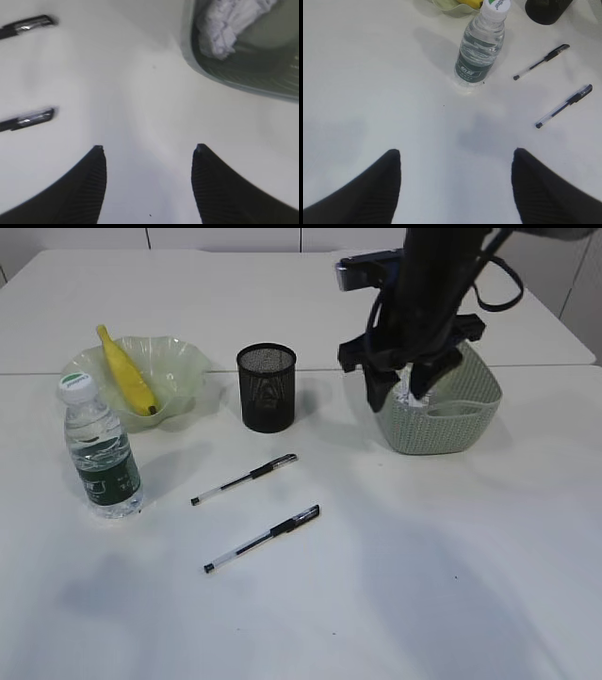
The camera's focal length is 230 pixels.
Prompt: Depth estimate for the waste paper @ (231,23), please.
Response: 21.5 cm.

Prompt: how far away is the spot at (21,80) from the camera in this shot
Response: 25.0 cm.

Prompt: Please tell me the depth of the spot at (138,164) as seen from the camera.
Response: 26.8 cm.

